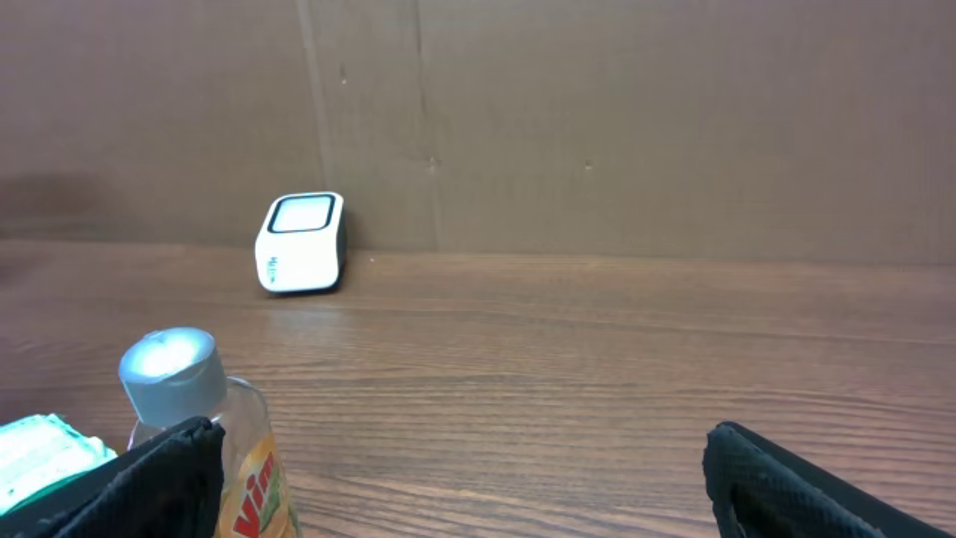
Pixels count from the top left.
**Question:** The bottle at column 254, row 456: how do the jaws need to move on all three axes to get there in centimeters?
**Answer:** 9.0 cm to the left; 8.1 cm down; 7.4 cm forward

